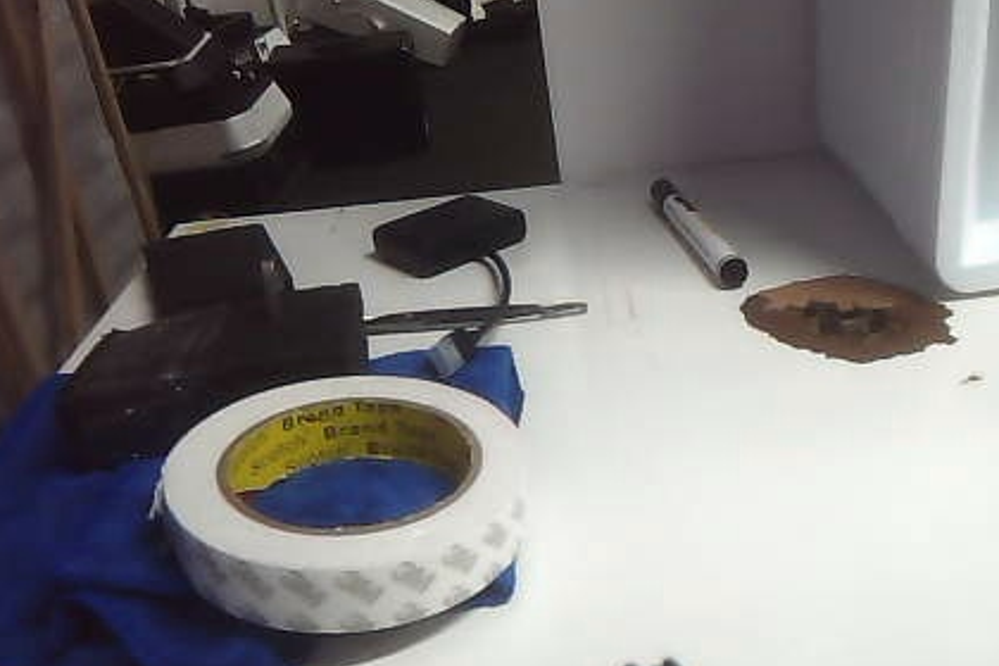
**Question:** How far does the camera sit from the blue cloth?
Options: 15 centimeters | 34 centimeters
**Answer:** 34 centimeters

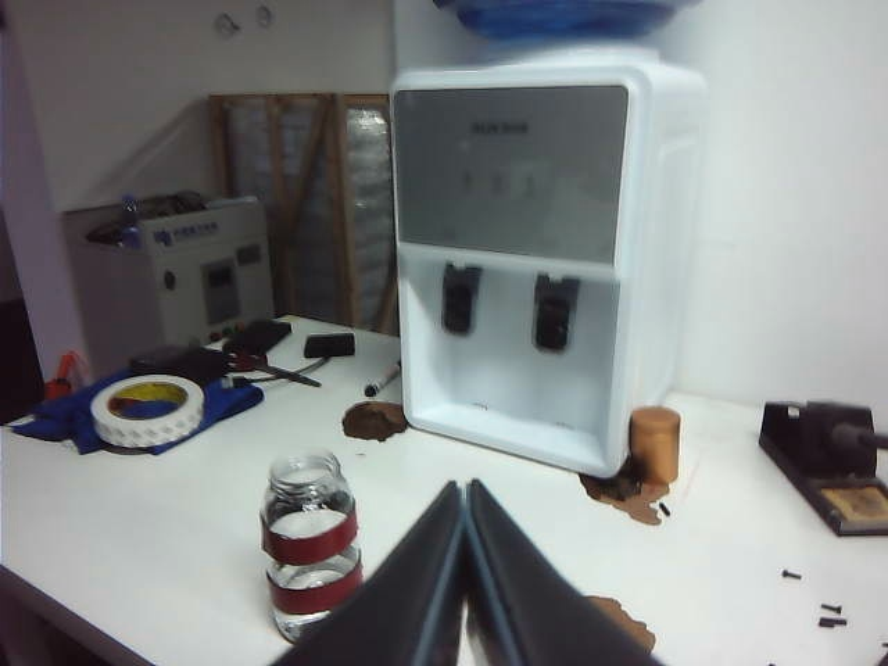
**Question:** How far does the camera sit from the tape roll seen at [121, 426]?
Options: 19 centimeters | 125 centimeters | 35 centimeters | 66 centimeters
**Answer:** 66 centimeters

